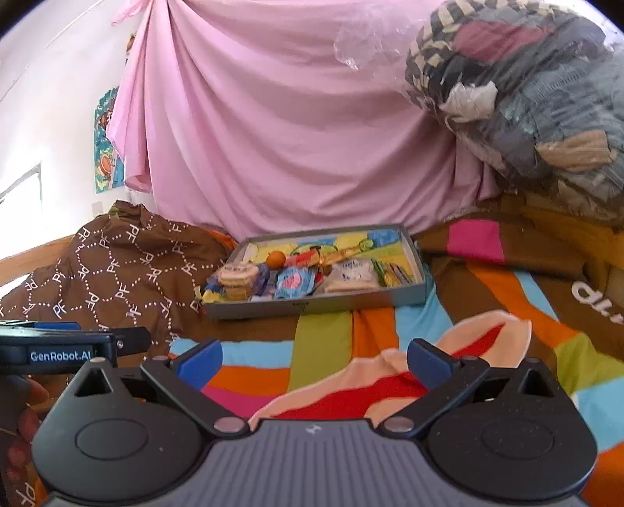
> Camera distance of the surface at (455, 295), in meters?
Approximately 0.362 meters.
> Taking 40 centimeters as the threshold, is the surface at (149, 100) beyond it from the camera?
yes
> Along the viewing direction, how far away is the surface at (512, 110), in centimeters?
Close to 30.0 centimeters.
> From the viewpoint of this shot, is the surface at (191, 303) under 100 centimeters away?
yes
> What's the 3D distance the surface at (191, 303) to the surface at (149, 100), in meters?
0.598 meters
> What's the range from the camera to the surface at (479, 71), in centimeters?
Its depth is about 30.1 centimeters.
